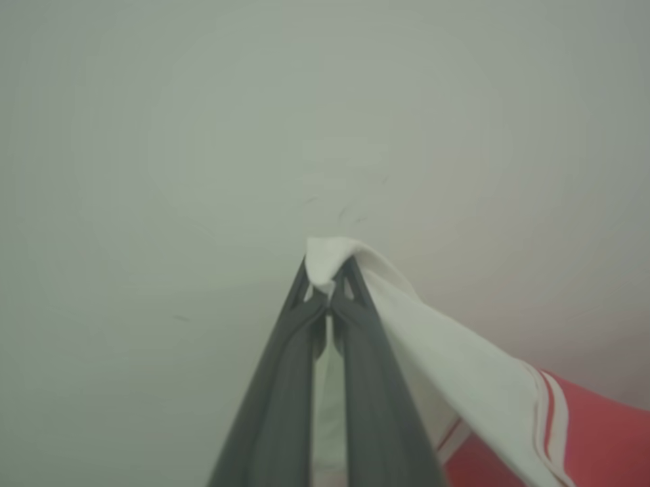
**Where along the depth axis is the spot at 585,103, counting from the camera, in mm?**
255

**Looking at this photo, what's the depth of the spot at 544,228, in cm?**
30.0

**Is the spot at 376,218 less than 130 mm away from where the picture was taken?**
no

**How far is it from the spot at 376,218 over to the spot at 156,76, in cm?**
16.3

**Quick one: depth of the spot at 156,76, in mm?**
199

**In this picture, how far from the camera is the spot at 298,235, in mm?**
234

